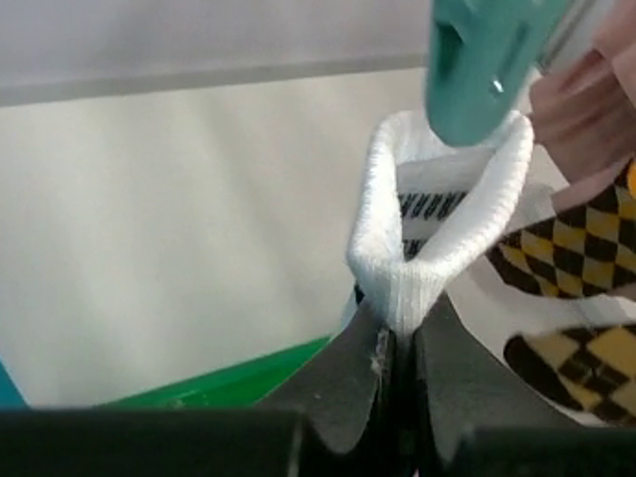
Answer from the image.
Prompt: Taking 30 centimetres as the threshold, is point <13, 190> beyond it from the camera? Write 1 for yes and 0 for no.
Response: 1

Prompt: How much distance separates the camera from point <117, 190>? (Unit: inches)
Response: The camera is separated from point <117, 190> by 23.9 inches.

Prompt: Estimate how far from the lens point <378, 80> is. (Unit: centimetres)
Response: Seen from the camera, point <378, 80> lies at a depth of 77.5 centimetres.

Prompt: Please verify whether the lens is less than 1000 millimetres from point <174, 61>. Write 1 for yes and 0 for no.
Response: 1

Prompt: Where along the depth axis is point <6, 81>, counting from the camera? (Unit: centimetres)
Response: From the lens, point <6, 81> is about 64.2 centimetres away.

